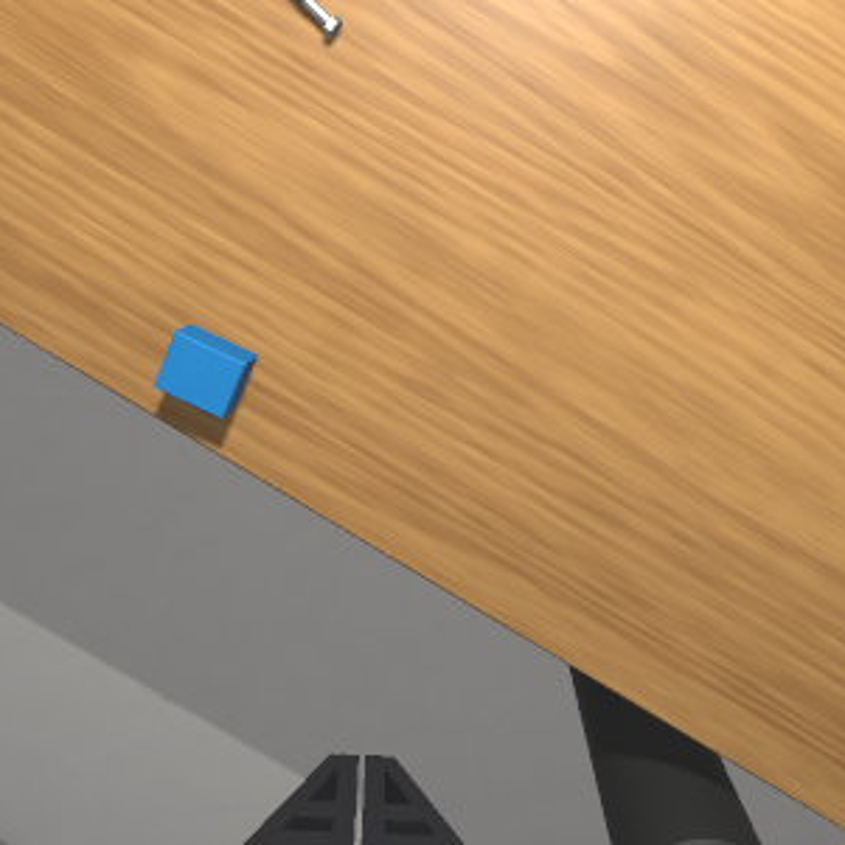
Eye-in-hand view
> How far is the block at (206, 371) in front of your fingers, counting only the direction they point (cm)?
28.6 cm.
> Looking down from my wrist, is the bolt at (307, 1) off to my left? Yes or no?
Yes.
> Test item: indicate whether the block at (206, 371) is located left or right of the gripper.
Left.
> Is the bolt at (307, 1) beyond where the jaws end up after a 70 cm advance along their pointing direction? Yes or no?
No.
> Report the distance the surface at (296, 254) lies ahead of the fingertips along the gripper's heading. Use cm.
31.0 cm.
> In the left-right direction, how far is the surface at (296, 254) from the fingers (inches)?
Left by 1.8 in.
